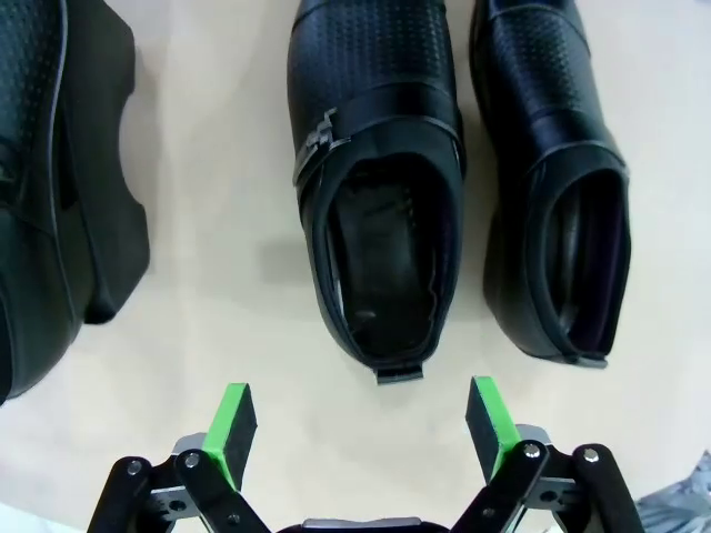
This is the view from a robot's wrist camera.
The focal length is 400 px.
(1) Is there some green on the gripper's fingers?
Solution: Yes, there is
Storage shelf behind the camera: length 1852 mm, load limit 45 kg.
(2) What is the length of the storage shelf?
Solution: 1852 mm
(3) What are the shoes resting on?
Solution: A pale, smooth surface
(4) Camera distance of the spot at column 636, row 19?
Solution: 22.1 centimetres
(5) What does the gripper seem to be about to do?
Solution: Pick up or arrange shoes
(6) the depth at the shoe at pixel column 378, row 222?
Solution: 19.7 centimetres
